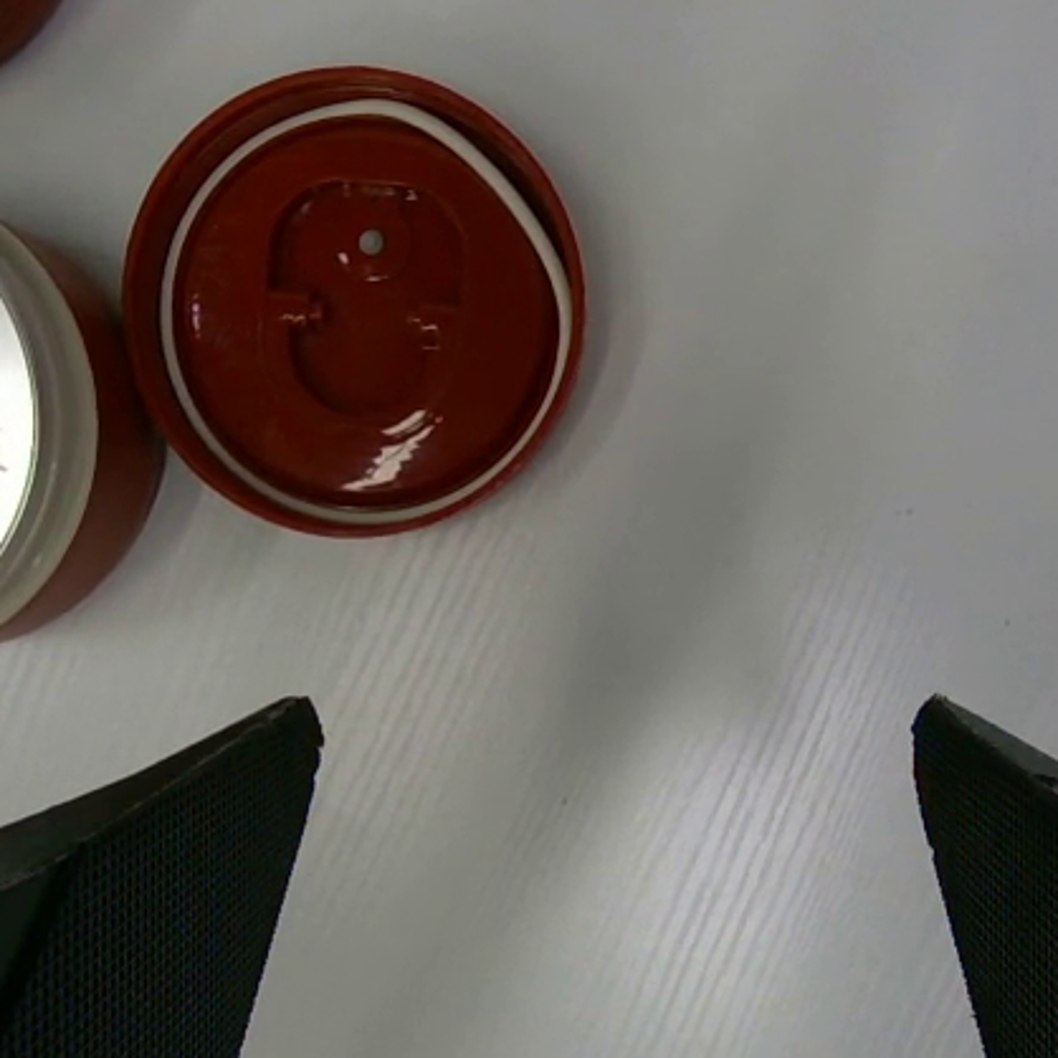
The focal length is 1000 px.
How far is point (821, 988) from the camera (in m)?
0.28
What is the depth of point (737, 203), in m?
0.26
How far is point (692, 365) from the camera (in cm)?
26.6
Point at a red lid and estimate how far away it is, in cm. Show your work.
Location: (355, 261)
Edge pixels: (353, 69), (353, 535)
Apparent size = 535 − 69 = 466 px
Actual size ≈ 11.7 cm
Depth = focal length × actual size ÷ apparent size = 1000 × 11.7 ÷ 466 = 25.1 cm
